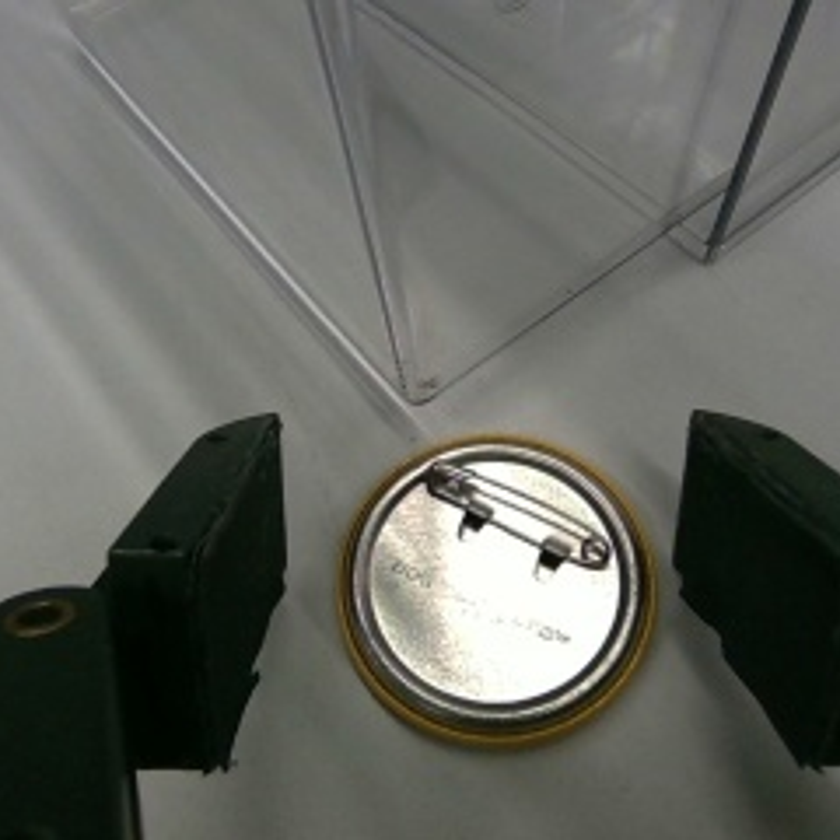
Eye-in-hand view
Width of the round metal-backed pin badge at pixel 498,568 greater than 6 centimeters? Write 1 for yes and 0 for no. 0
